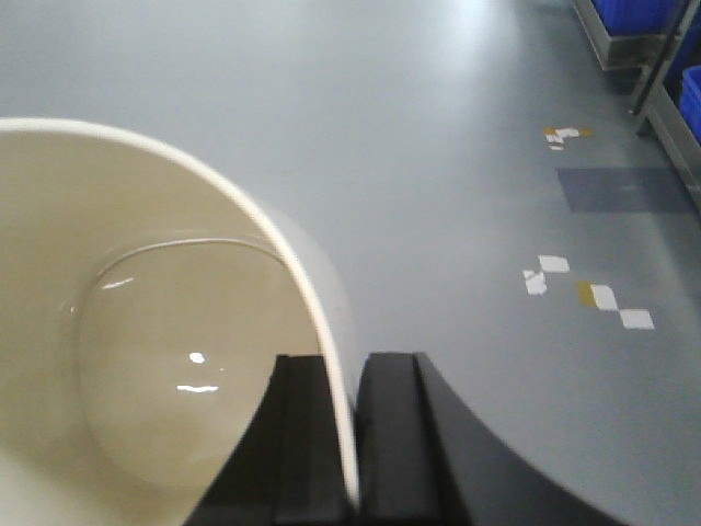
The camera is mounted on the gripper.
Input: What's the distance from my viewpoint to the surface at column 94, row 269?
Output: 0.6 ft.
Input: How far is the surface at column 172, row 217 located from the surface at column 232, row 388?
Output: 0.2 ft.
Input: How far away from the viewer does the surface at column 346, row 204 sit?
Output: 4.9 ft.
Input: Say whether the surface at column 501, row 333 is located less than 7.2 ft from the camera that shot this.
Output: Yes.
Input: between the surface at column 232, row 388 and the surface at column 346, row 122 which is further from camera
Output: The surface at column 346, row 122.
Input: Need the camera-distance difference: the surface at column 597, row 330 minus the surface at column 172, row 217.
Output: 3.4 ft.
